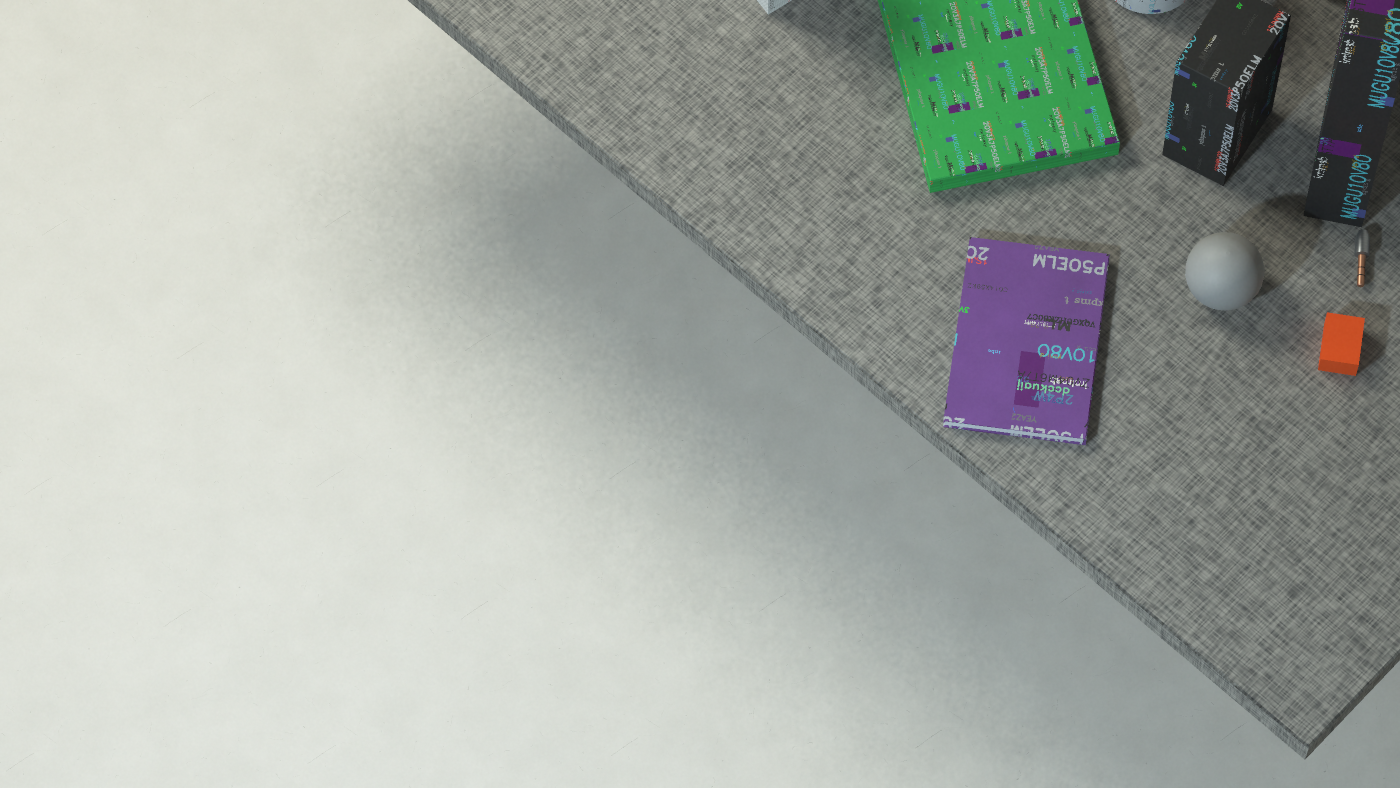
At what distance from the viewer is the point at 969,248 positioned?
332.6cm

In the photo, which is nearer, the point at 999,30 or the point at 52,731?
the point at 999,30

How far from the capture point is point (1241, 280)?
10.676ft

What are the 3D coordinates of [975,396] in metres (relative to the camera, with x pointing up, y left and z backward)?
(-0.002, -0.232, -3.265)

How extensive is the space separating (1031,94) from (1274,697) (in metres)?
0.583

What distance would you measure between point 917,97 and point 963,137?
0.056m

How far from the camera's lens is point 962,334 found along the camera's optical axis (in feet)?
10.796

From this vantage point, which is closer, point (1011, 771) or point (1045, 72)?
point (1045, 72)

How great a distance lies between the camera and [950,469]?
13.010 feet

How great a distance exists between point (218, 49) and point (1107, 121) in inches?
48.40

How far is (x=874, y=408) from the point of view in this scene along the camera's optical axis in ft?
13.117

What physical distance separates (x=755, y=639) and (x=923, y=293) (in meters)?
0.673

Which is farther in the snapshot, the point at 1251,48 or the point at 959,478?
the point at 959,478

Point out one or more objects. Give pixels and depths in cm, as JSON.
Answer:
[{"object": "book", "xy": [1026, 341], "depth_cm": 328.6}, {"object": "box", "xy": [1225, 86], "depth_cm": 321.6}]

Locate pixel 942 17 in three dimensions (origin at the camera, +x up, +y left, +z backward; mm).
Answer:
(332, -214, -3413)

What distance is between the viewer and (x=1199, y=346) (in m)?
3.292

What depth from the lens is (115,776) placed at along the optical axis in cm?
385.3

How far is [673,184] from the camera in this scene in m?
3.377
